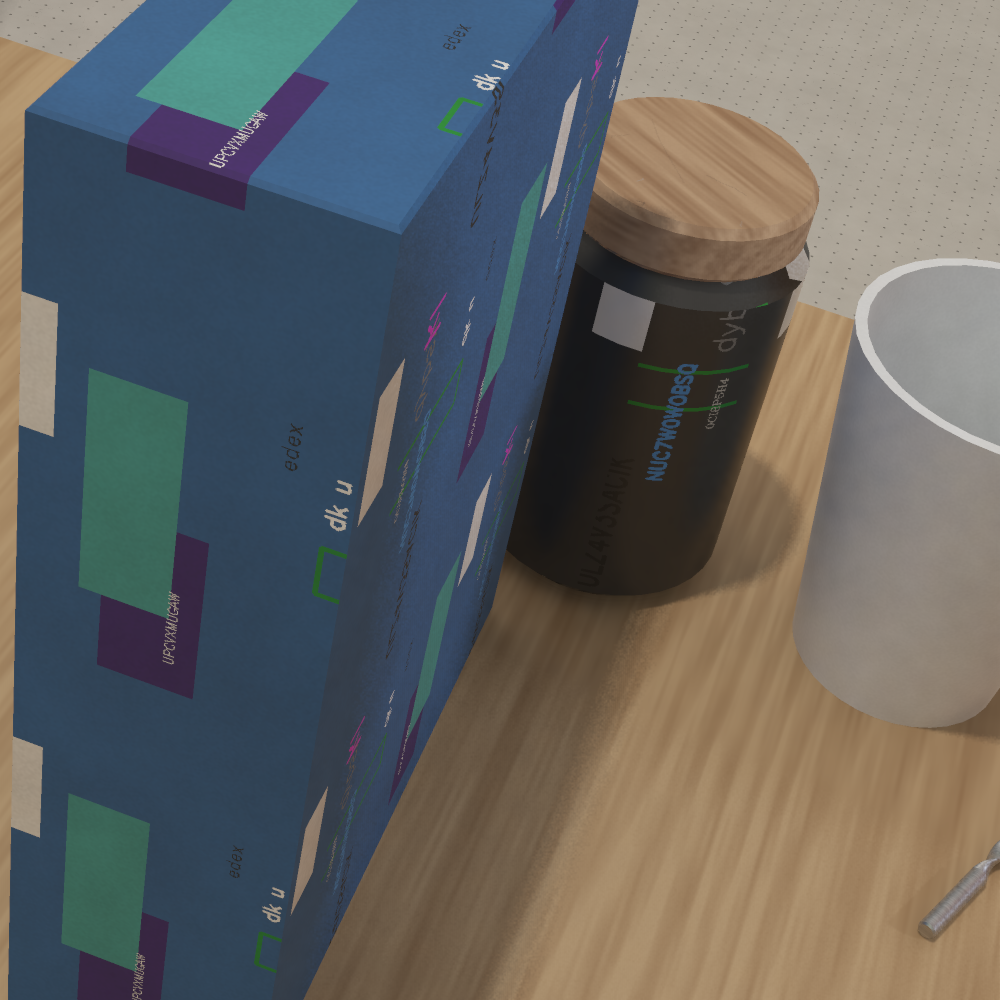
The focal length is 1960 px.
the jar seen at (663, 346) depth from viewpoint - 46.6 cm
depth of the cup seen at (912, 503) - 45.9 cm
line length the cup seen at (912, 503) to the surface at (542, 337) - 9.8 cm
